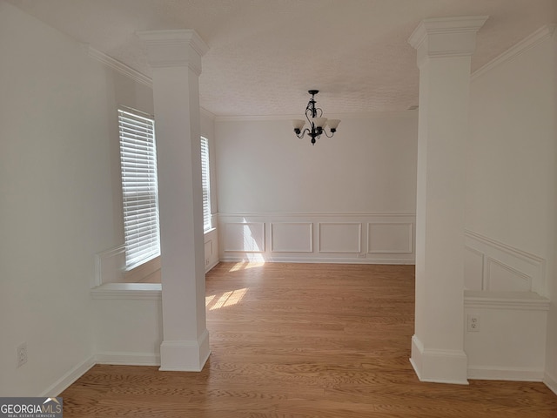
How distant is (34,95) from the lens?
2459mm

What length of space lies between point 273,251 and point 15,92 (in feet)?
16.0

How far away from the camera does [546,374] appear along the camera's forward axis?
272 centimetres

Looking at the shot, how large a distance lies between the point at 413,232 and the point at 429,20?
4474 millimetres

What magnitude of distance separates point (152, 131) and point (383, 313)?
3317 mm

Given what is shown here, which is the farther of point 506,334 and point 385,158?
point 385,158

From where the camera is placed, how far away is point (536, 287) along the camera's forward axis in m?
2.84

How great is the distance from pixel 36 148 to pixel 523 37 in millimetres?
3597

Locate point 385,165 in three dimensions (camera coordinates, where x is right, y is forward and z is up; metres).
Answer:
(1.82, 6.34, 0.73)

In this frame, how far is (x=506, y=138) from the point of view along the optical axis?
3293 mm

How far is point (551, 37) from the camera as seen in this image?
2.64 m

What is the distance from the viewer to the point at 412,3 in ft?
7.40

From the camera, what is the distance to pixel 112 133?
3.39 metres

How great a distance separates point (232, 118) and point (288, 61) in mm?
3230

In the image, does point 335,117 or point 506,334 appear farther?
point 335,117

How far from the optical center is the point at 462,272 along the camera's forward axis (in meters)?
2.70

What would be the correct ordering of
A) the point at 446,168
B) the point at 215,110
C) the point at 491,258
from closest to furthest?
the point at 446,168 < the point at 491,258 < the point at 215,110

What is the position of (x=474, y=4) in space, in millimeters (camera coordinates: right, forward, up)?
(1195, 2266, 1243)

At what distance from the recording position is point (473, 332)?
9.17 feet

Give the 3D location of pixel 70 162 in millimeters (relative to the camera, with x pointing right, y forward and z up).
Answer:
(-1573, 2807, 351)

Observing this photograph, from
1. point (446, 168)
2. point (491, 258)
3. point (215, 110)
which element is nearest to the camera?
point (446, 168)

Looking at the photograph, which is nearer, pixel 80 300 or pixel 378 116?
pixel 80 300

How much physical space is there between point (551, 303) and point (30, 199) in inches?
144
